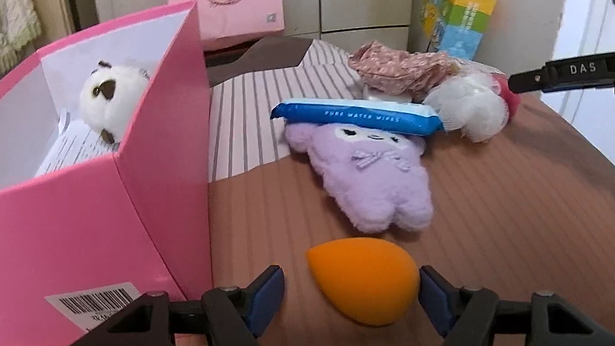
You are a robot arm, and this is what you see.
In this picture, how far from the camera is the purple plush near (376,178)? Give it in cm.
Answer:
17.5
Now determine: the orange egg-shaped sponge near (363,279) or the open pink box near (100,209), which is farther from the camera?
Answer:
orange egg-shaped sponge
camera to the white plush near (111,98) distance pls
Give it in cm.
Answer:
21.3
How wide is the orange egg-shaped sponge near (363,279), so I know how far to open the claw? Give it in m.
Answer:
0.048
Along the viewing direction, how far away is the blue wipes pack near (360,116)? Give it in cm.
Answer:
22.6
